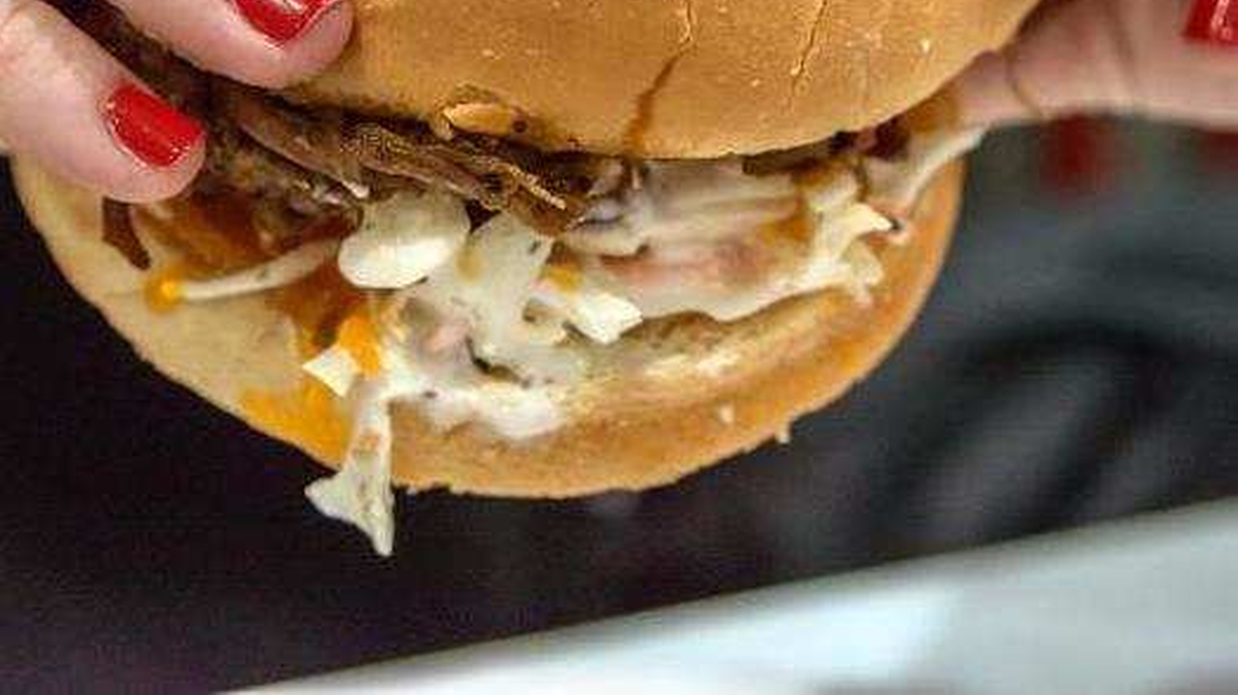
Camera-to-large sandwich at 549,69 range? ~293 mm
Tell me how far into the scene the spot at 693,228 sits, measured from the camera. ~328 mm
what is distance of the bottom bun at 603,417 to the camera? ~327 mm
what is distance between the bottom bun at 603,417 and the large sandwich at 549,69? ~54 mm
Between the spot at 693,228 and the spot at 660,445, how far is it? ~26 mm
